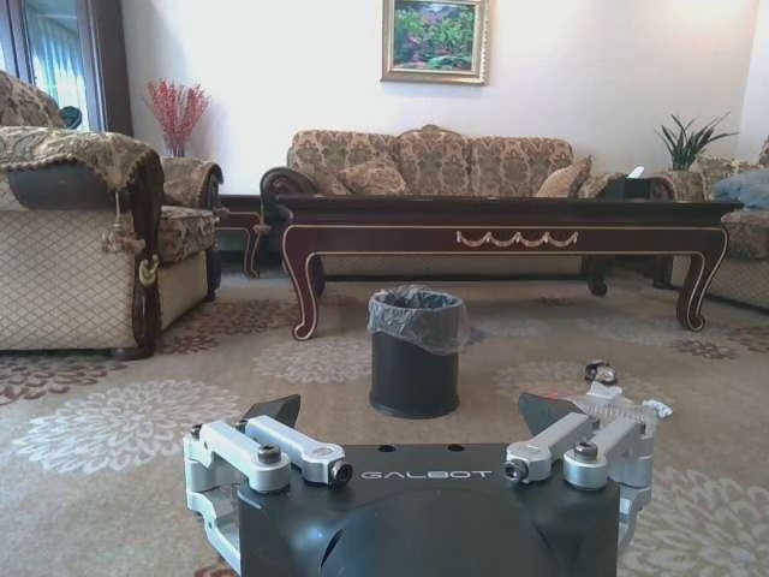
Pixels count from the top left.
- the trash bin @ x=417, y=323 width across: 201 millimeters
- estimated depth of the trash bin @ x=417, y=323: 1044 millimeters
